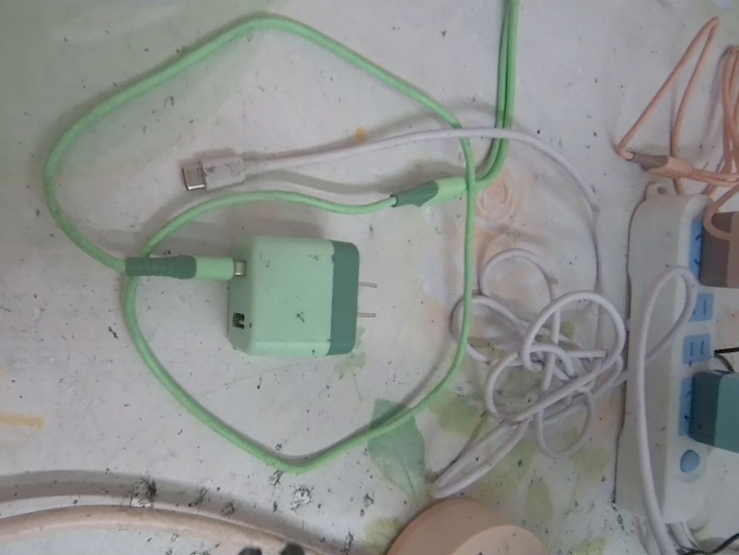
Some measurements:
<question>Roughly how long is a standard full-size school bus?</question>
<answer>A full-size school bus is roughly 11 to 12 metres long, or about 35 to 40 feet.</answer>
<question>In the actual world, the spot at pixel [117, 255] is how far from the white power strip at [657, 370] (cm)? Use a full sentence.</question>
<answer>The real-world distance between the spot at pixel [117, 255] and the white power strip at [657, 370] is approximately 32.2 centimetres.</answer>
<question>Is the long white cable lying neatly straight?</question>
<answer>No, it's tangled.</answer>
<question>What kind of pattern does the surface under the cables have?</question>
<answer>It has a faded pattern of leaves and flowers, with dark specks and scuffs scattered over it.</answer>
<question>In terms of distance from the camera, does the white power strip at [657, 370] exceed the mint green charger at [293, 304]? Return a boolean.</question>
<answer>true</answer>
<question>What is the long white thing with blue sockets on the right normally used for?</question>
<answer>Plugging in several electrical devices</answer>
